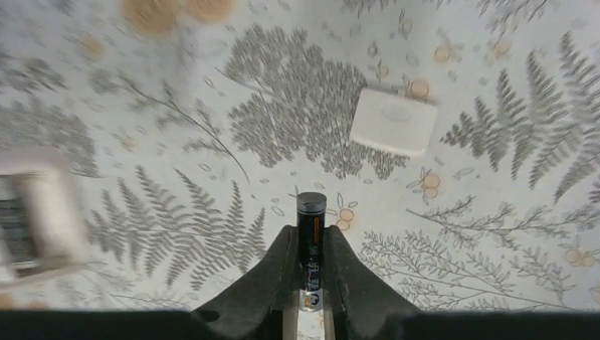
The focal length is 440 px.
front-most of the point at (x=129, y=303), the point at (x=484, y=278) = point at (x=484, y=278)
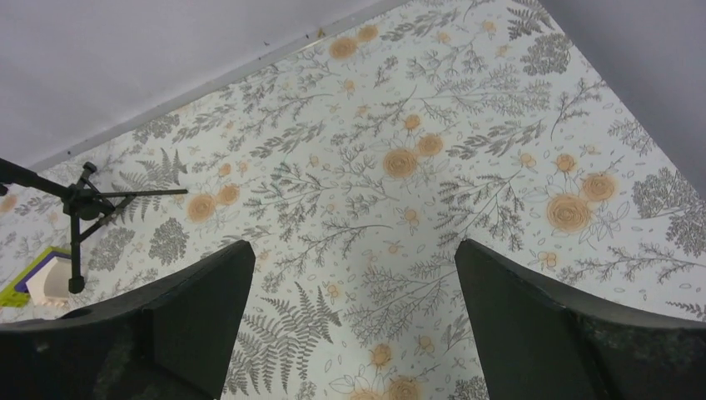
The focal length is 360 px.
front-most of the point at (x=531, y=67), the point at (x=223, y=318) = point at (x=223, y=318)
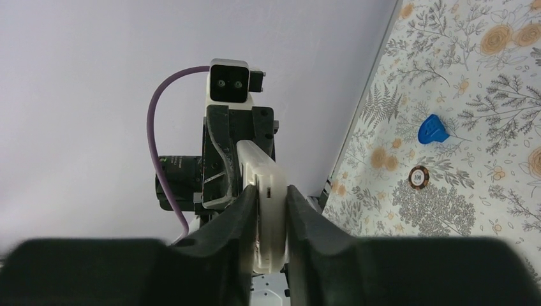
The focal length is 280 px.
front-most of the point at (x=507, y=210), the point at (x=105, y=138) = point at (x=507, y=210)
